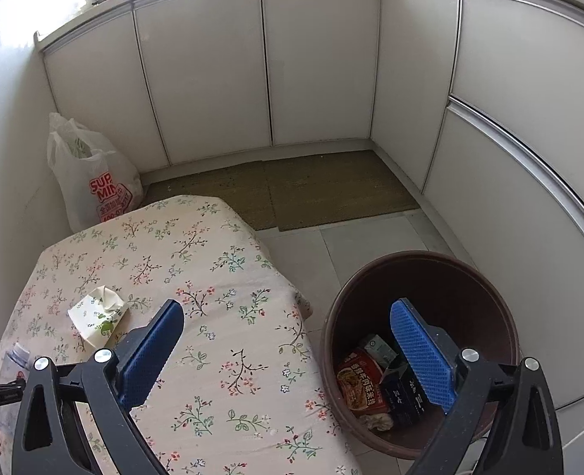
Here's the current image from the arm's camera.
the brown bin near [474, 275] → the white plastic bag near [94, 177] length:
38.3 inches.
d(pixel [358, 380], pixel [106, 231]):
21.5 inches.
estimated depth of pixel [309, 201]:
32.7 inches.
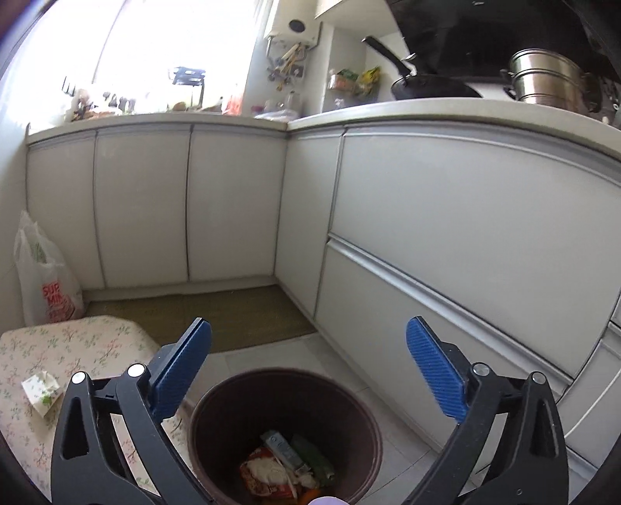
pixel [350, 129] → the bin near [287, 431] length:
29.9 inches.
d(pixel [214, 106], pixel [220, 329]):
41.8 inches.
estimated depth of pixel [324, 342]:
33.5 inches.
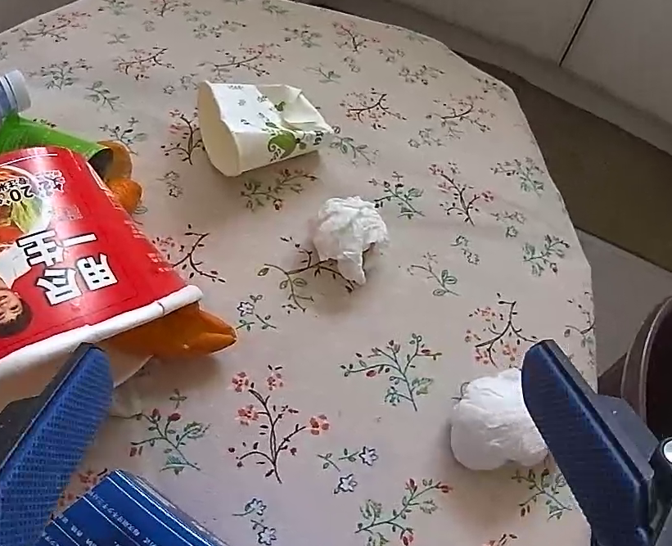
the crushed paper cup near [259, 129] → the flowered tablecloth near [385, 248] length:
4.4 inches.
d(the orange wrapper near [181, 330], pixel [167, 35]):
12.5 inches.
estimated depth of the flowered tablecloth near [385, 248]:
12.8 inches.
